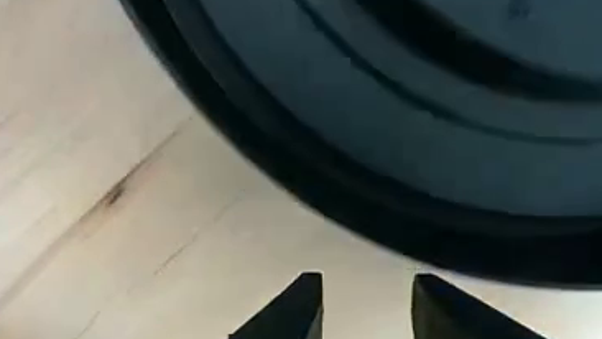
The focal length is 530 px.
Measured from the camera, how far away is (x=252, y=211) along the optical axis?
144 millimetres

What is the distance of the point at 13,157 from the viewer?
0.450 ft

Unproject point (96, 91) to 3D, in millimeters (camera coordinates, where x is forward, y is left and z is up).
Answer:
(137, 52, 20)

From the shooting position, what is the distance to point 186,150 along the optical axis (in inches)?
5.54

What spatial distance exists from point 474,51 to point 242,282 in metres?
0.088

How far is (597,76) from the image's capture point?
146 mm

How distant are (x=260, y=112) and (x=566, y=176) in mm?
88

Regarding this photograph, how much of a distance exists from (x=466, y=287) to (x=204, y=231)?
0.254 ft

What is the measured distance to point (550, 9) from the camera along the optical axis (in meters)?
0.142

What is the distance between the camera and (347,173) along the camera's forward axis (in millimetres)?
144

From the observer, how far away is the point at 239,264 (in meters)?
0.146

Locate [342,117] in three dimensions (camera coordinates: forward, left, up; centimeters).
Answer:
(14.2, -1.1, 1.4)

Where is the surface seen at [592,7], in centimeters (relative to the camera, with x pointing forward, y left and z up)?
(14.3, -7.8, 4.3)

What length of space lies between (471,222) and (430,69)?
0.044 meters

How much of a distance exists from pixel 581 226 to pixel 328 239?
0.241ft

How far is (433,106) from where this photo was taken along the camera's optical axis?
0.473 ft

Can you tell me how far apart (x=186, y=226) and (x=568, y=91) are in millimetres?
110

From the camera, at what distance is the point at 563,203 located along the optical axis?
151mm
